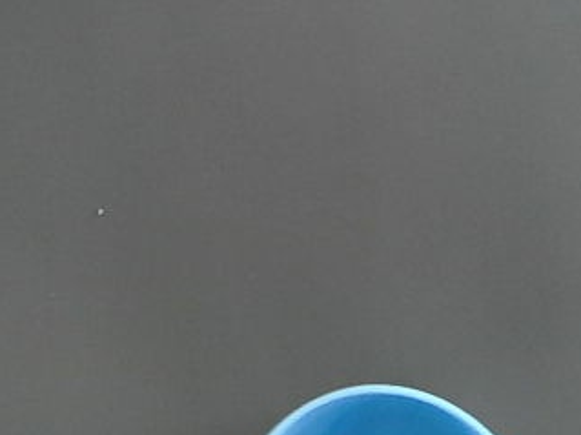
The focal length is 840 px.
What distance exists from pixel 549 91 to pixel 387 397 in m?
0.133

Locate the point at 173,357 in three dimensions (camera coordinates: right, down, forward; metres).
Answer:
(-0.042, 0.050, 0.308)

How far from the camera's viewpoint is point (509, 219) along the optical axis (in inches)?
11.51

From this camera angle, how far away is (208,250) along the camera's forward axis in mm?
310

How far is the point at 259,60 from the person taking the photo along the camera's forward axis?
313 mm

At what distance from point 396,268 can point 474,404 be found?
0.051 m

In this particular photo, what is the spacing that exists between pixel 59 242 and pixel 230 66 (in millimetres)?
93

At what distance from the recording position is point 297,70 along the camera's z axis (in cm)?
31.0

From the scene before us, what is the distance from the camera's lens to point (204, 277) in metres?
0.309

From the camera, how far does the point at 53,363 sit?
316mm

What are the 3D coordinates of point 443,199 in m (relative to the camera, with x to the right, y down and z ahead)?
(0.054, -0.006, 0.297)

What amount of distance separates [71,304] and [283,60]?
4.72 inches

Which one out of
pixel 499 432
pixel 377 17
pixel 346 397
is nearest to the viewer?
pixel 346 397

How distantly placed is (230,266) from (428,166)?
0.080m

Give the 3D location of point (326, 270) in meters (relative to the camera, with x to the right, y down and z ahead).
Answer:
(0.013, 0.018, 0.302)

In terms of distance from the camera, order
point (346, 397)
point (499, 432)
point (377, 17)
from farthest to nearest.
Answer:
point (377, 17), point (499, 432), point (346, 397)

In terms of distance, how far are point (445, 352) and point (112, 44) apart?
170 millimetres

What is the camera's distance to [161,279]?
0.312 metres

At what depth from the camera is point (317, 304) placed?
301mm

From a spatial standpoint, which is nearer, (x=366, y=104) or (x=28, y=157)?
(x=366, y=104)

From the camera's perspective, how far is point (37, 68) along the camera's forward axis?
1.078 feet

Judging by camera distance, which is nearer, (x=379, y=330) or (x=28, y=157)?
(x=379, y=330)

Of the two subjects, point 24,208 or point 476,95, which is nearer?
point 476,95
